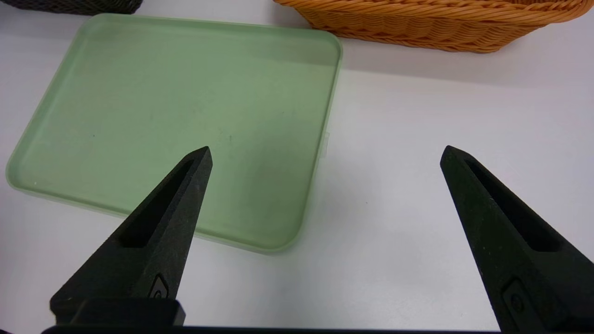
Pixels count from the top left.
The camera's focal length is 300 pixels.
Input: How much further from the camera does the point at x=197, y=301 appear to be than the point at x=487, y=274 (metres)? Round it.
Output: 0.21 meters
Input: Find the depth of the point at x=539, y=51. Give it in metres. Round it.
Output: 0.33 meters
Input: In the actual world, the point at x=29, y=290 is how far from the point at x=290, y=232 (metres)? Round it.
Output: 0.30 meters
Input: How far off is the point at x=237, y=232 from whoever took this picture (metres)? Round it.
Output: 0.31 meters
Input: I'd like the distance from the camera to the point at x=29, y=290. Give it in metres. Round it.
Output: 0.33 meters
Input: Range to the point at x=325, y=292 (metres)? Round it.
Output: 0.28 meters
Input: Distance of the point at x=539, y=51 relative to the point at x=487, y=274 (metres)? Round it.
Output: 0.36 meters
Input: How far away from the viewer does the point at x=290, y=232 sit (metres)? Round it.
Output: 0.31 meters
